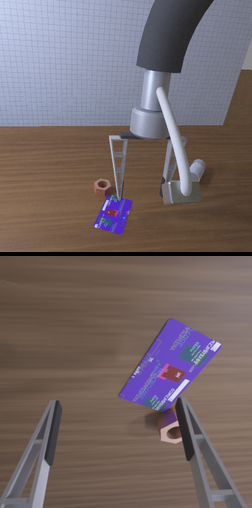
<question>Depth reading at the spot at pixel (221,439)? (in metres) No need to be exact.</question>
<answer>0.26 m</answer>
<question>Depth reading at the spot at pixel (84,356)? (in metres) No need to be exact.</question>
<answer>0.17 m</answer>
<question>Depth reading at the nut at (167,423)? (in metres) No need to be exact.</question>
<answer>0.21 m</answer>
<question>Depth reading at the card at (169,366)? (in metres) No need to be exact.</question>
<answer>0.18 m</answer>
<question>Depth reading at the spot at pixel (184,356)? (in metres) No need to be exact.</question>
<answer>0.18 m</answer>
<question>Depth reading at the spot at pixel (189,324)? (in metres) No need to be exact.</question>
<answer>0.16 m</answer>
